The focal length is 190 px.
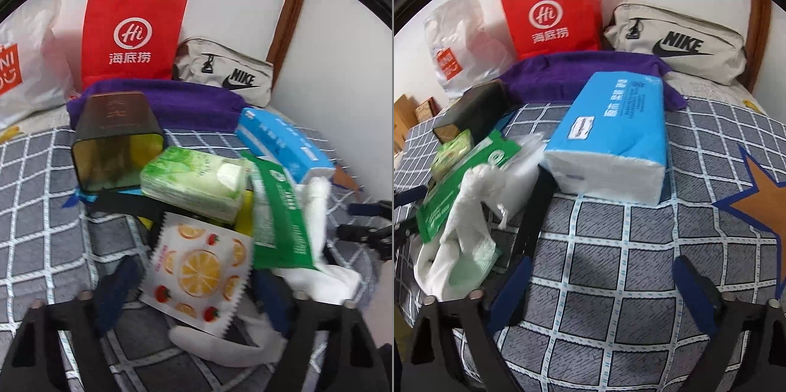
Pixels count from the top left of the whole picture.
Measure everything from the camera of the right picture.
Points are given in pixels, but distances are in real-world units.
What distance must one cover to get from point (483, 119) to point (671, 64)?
15.49 inches

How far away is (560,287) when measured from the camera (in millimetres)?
129

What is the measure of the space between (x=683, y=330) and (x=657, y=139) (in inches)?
5.26

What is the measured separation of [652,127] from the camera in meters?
0.127

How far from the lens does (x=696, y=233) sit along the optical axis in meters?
0.128

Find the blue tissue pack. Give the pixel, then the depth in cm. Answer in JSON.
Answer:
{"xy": [616, 133], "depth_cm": 12.5}

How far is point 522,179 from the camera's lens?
14.9 centimetres

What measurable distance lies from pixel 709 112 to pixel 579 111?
205 millimetres

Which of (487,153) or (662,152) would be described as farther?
(487,153)

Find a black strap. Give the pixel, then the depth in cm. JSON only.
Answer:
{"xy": [534, 211], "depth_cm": 15.2}

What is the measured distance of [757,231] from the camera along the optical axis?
4.62 inches

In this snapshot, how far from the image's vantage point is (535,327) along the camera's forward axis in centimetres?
11.2

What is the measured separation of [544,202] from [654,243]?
0.323ft

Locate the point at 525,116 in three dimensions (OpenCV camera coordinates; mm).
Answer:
(-100, -123, 255)

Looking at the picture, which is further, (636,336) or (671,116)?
(671,116)

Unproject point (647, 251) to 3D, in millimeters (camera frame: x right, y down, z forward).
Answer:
(44, 42, 133)

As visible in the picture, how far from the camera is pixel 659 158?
11.4cm

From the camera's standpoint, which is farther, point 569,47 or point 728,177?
point 569,47

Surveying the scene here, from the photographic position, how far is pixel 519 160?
15.4 cm

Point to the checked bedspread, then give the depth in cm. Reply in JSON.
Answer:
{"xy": [627, 263], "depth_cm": 13.2}
